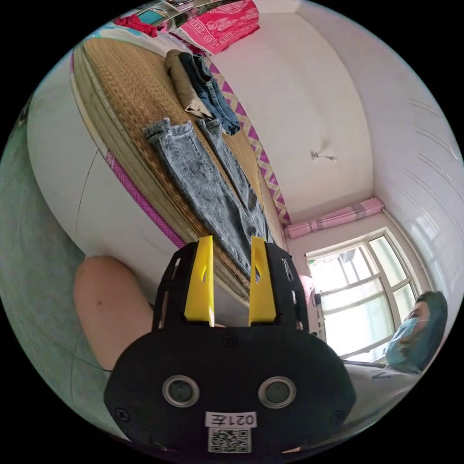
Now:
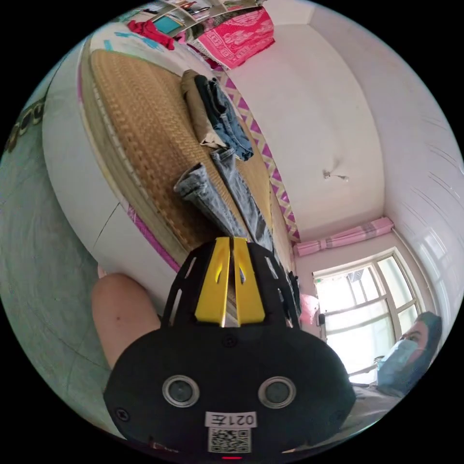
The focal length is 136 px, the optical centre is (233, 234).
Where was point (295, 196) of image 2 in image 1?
[283, 178]
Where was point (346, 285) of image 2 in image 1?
[338, 265]
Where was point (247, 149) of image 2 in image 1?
[233, 122]
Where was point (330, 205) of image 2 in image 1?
[319, 186]
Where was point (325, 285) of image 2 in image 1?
[318, 265]
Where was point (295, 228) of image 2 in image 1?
[284, 210]
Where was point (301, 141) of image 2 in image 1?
[288, 123]
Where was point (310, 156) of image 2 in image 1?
[297, 138]
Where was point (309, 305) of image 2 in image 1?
[304, 285]
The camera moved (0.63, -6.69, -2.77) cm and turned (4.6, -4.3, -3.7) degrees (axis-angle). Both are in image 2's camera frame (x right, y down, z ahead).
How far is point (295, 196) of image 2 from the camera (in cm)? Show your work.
Match in image 1: (283, 178)
Lens distortion: too large to triangulate
Depth by eye ≈ 193.9 cm
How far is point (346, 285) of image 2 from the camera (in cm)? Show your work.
Match in image 1: (338, 265)
Lens distortion: too large to triangulate
Depth by eye ≈ 154.3 cm
